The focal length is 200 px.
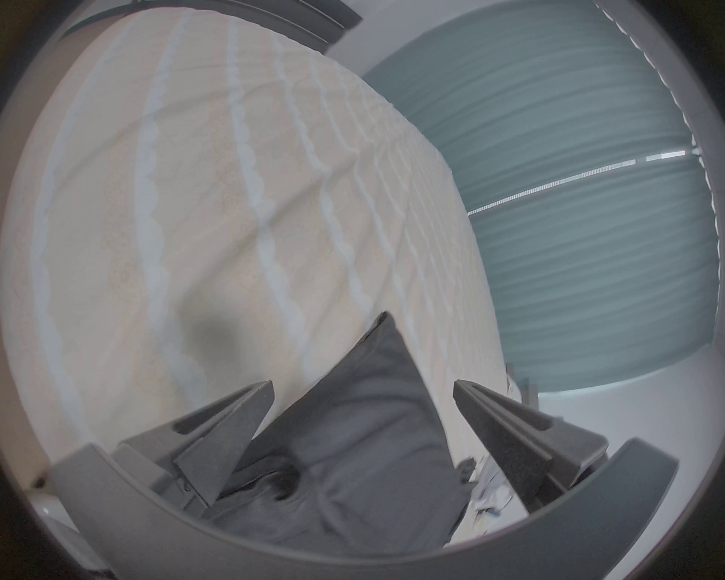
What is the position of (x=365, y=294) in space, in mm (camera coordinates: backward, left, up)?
(-200, -5, -4)

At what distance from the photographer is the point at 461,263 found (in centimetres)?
55.4

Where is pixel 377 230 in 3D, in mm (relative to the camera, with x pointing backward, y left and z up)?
(-240, -20, 75)

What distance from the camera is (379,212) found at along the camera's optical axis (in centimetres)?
25.4

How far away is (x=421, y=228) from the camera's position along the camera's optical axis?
361mm

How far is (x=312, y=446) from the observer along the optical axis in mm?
116

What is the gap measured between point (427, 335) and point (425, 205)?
0.961 ft

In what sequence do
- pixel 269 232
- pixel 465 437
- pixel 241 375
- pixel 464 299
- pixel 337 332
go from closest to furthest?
1. pixel 241 375
2. pixel 269 232
3. pixel 337 332
4. pixel 465 437
5. pixel 464 299

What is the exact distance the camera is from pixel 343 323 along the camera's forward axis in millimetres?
172

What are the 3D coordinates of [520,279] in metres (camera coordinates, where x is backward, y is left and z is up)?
(-1.181, -1.151, 0.077)

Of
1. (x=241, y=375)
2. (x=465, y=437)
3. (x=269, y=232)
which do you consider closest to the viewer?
(x=241, y=375)

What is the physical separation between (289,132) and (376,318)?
0.219 meters

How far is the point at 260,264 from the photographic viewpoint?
12.7cm

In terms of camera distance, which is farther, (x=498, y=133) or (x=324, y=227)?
(x=498, y=133)

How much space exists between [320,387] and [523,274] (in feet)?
5.180

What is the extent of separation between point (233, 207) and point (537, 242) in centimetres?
159.8

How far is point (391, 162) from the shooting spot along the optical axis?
13.36 inches

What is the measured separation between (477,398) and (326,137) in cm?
29.2

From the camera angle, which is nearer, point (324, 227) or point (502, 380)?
point (324, 227)

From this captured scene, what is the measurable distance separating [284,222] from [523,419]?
0.598 feet

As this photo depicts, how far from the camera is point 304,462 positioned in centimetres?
10.7

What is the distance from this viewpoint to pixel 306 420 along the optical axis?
0.120m

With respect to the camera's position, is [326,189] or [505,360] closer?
[326,189]
